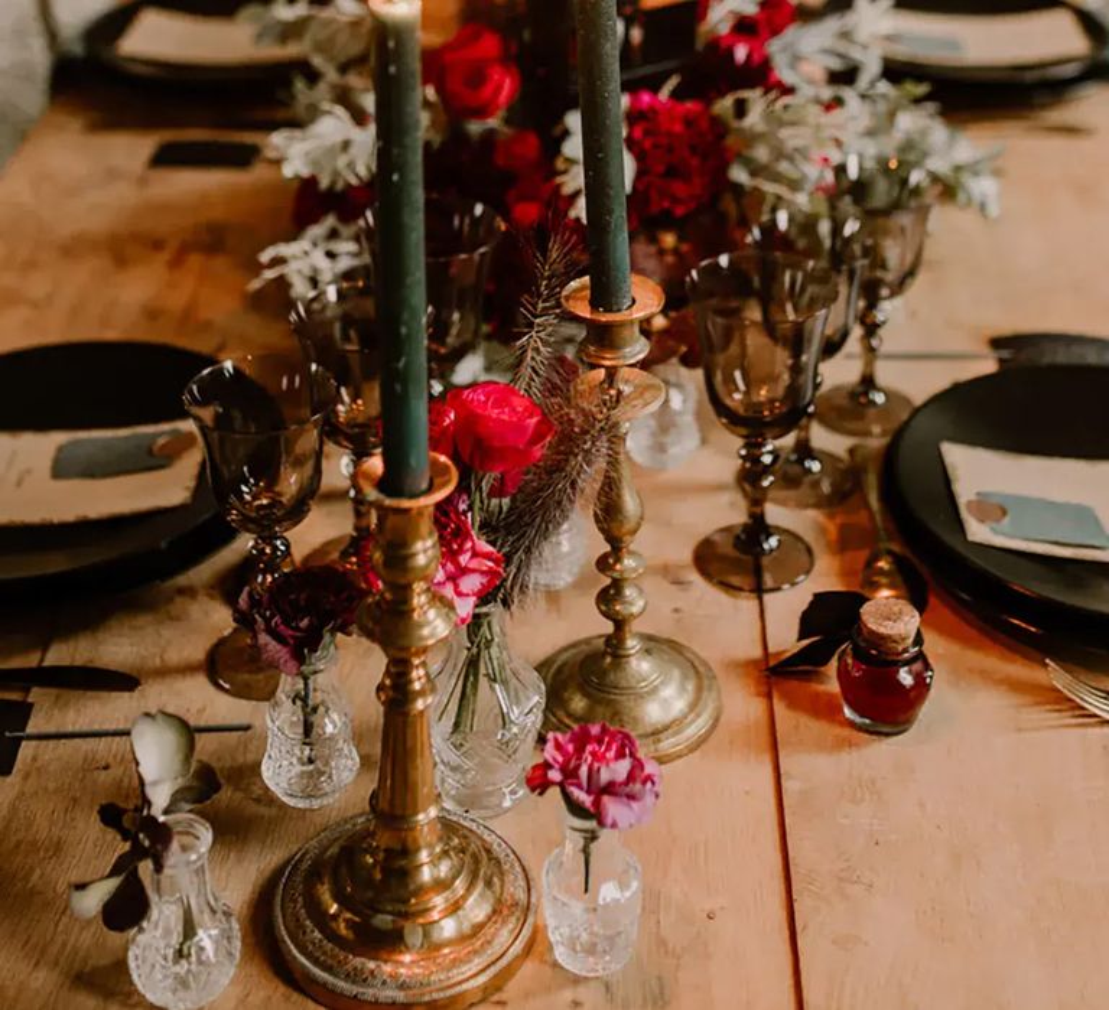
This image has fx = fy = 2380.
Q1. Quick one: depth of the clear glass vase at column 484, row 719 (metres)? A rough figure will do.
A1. It's 1.10 m away.

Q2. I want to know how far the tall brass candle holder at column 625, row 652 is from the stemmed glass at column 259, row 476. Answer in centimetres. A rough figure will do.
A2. roughly 20 cm

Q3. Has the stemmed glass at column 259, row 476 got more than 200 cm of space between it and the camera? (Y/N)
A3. N.

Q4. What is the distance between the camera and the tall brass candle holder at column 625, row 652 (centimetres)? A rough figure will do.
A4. Roughly 115 cm.

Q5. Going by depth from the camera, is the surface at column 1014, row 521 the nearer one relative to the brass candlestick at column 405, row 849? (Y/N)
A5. N.

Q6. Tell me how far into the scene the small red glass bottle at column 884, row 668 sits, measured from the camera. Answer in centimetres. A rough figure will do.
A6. Close to 113 cm.

